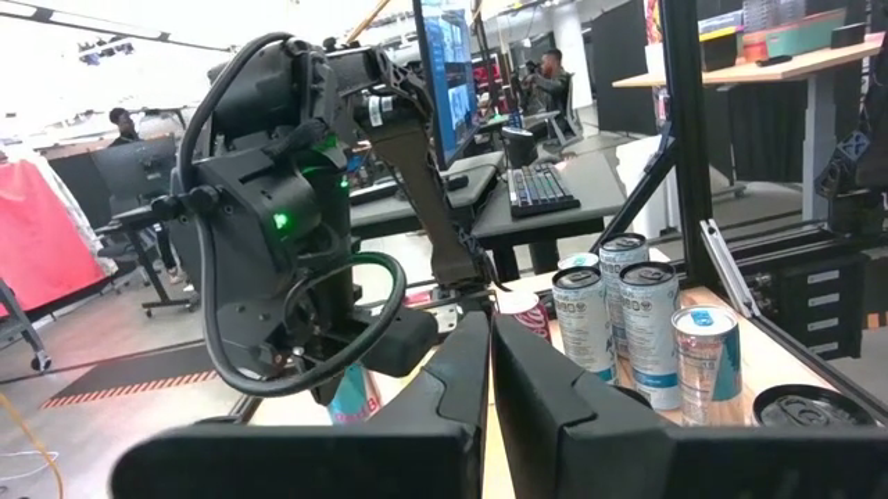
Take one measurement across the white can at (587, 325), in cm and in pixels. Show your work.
Real span ≈ 4.7 cm
Endpoints: (561, 330), (605, 323)
Apparent span = √((605 − 561)² + (330 − 323)²) = 45 px
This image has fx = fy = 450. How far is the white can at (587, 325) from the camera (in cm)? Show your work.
Depth = focal length × real span / apparent span = 450 × 4.7 / 45 = 47.0 cm
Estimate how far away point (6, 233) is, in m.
4.319
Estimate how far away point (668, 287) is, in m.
0.437
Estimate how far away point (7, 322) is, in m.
3.816
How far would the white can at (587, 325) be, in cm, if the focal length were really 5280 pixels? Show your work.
Depth = focal length × real span / apparent span = 5280 × 4.7 / 45 = 551.5 cm
